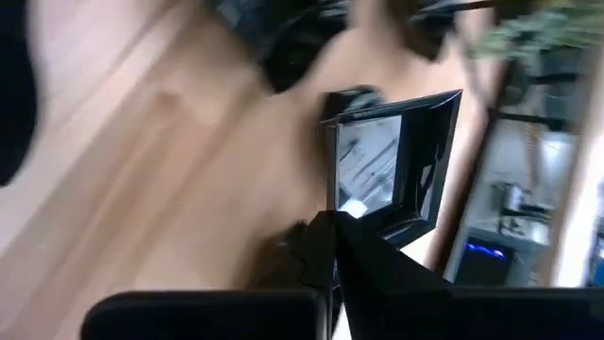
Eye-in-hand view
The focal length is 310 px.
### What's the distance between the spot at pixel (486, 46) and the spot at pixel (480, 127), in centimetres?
11.9 centimetres

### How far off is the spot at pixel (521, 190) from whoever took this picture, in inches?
144.6 inches

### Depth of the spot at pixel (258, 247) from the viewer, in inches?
8.2 inches

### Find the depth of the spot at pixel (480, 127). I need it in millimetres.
477 millimetres

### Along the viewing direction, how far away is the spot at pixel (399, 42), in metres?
0.299 metres

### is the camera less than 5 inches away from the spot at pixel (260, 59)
no

